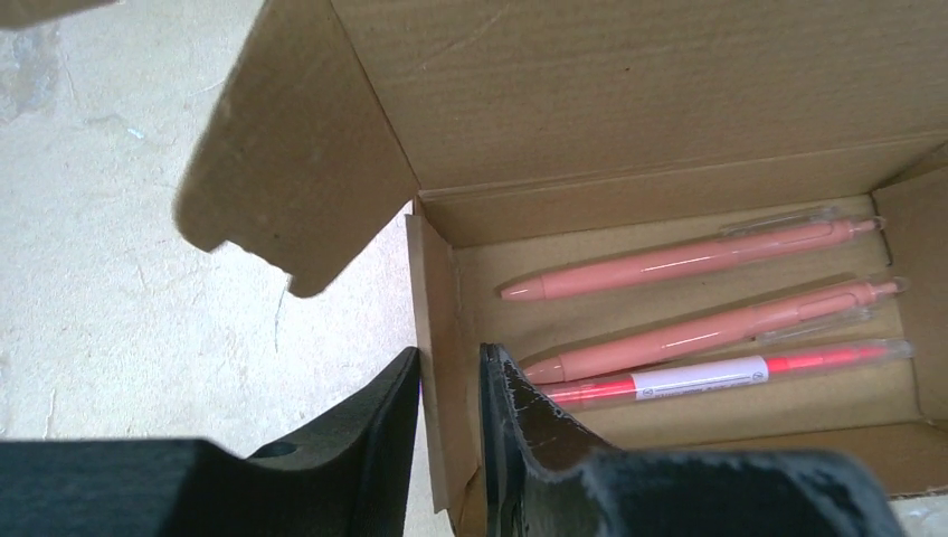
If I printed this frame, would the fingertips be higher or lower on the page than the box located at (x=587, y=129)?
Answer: In the frame, the fingertips appear lower than the box located at (x=587, y=129).
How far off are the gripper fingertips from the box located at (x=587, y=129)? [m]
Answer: The box located at (x=587, y=129) lies roughly 0.075m from the fingertips.
